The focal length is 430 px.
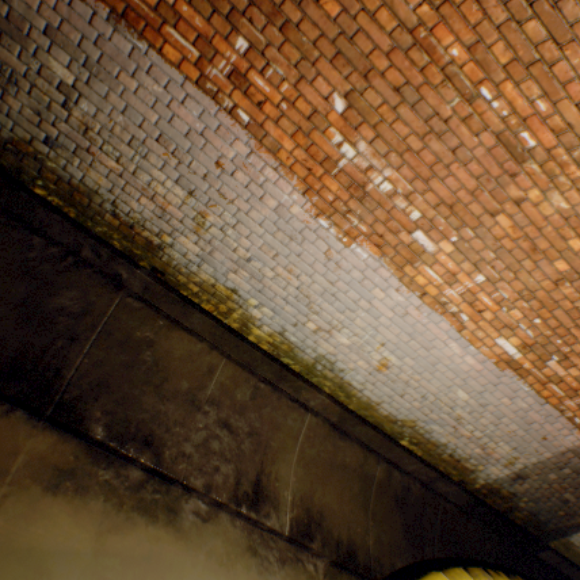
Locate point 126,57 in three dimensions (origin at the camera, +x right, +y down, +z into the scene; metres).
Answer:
(-1.19, -1.67, 3.10)

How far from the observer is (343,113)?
3.28m

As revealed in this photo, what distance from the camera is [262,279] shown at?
4.20m

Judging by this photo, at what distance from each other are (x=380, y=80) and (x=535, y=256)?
2.03m

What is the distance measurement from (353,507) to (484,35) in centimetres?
463

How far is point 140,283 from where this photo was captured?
4118 mm

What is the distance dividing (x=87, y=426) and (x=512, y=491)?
226 inches

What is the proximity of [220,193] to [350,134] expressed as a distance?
1148mm

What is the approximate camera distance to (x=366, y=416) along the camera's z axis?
5354 mm

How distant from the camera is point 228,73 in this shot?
3.15 meters

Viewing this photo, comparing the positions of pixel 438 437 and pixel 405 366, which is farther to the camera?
pixel 438 437

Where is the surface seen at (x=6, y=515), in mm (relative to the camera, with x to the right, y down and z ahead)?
(-1889, 1499, 2668)

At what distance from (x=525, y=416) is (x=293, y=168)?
403cm

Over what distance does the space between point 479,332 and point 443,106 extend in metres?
2.34

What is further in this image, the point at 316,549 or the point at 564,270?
the point at 316,549

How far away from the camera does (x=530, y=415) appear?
5247 mm

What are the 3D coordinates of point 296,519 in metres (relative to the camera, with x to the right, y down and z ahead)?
(0.05, 2.33, 4.32)

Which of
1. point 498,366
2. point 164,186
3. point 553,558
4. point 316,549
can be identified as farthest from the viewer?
point 553,558

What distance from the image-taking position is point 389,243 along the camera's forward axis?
12.9 ft

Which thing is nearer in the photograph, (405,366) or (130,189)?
(130,189)

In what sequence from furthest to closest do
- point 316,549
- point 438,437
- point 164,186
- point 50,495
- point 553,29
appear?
point 438,437, point 316,549, point 164,186, point 50,495, point 553,29

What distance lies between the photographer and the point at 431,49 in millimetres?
2896

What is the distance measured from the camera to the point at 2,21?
2.96m
